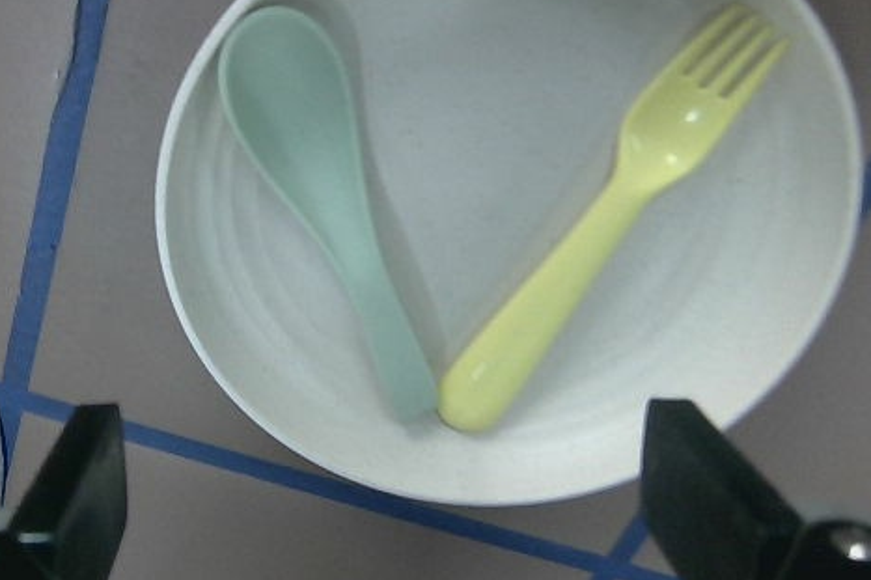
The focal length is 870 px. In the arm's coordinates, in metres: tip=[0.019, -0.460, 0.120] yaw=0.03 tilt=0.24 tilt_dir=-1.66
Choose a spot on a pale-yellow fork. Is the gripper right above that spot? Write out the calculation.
Pale-yellow fork: pixel (614, 234)
Where the gripper would land: (374, 162)
Gap right in the image ≈ 0.072 m
Gap up in the image ≈ -0.018 m
Image right, in the arm's axes = (cos(yaw), sin(yaw)) = (cos(0.03), sin(0.03)) = (1.000, 0.030)
Image up, in the arm's axes = (-sin(yaw), cos(yaw)) = (-0.030, 1.000)
Move = gap right * image right + gap up * image up = 0.072 * (1.000, 0.030) + (-0.018) * (-0.030, 1.000) = (0.073, -0.016) m
Target = tip + move = (0.019, -0.460) + (0.073, -0.016) = (0.092, -0.476) m
Length of the move = sqrt(0.073^2 + (-0.016)^2) = 0.075 m
Lined up (within 0.02 m)? 0.075 >= 0.02, so no
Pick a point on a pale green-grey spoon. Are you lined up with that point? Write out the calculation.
Pale green-grey spoon: pixel (327, 198)
Where the gripper would land: (374, 162)
Gap right in the image ≈ -0.014 m
Gap up in the image ≈ -0.007 m
Image right, in the arm's axes = (cos(yaw), sin(yaw)) = (cos(0.03), sin(0.03)) = (1.000, 0.030)
Image up, in the arm's axes = (-sin(yaw), cos(yaw)) = (-0.030, 1.000)
Move = gap right * image right + gap up * image up = -0.014 * (1.000, 0.030) + (-0.007) * (-0.030, 1.000) = (-0.014, -0.007) m
Target = tip + move = (0.019, -0.460) + (-0.014, -0.007) = (0.005, -0.467) m
Length of the move = sqrt((-0.014)^2 + (-0.007)^2) = 0.016 m
Lined up (within 0.02 m)? 0.016 < 0.02, so yes
